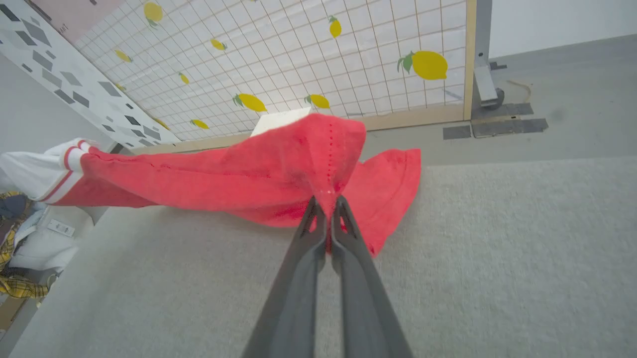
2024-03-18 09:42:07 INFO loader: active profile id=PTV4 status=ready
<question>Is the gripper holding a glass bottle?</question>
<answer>No</answer>
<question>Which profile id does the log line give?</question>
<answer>The log line gives the profile id PTV4.</answer>
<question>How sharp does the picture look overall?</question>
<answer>Slightly soft and hazy</answer>
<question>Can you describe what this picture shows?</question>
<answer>A gripper holds a piece of red fabric with a white end over a plain grey surface, with a lemon-patterned panel behind it.</answer>
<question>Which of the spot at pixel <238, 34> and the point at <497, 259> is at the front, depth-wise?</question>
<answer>the point at <497, 259></answer>
